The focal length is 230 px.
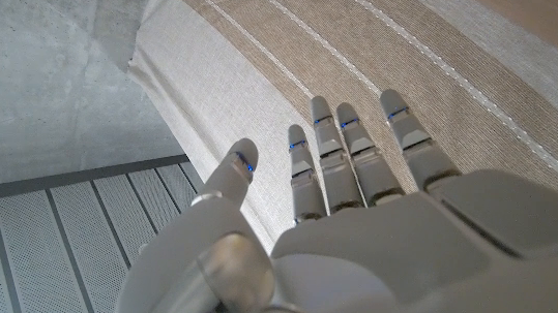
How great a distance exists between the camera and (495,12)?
0.41m

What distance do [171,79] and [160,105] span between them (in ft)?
0.42

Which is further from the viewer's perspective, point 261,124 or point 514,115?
point 261,124

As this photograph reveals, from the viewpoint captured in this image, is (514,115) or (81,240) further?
(81,240)

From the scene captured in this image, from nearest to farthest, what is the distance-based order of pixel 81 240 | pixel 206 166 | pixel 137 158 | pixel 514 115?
pixel 514 115 < pixel 206 166 < pixel 81 240 < pixel 137 158

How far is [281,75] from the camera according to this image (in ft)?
2.10

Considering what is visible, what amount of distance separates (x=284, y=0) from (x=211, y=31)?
0.29 meters

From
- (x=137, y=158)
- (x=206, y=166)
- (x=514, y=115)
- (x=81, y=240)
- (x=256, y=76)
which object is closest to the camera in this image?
(x=514, y=115)

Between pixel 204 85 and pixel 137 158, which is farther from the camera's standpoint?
pixel 137 158

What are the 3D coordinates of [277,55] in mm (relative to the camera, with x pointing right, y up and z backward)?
(-4, 260, -638)

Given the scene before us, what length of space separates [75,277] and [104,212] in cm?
33.4

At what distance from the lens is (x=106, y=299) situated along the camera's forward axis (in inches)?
41.26

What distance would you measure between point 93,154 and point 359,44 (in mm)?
1538

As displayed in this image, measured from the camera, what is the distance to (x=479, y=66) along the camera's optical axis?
426 millimetres

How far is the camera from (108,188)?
137.1cm

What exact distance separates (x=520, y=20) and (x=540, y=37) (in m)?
0.04

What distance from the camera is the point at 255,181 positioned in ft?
2.40

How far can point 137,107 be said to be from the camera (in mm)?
1306

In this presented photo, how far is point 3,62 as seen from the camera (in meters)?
0.81

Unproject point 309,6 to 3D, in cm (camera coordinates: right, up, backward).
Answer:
(7.4, 34.6, -57.6)

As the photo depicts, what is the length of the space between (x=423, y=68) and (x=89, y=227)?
1565 mm

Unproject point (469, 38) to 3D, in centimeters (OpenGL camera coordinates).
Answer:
(34.4, 19.7, -43.0)

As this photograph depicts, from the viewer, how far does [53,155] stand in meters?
1.18
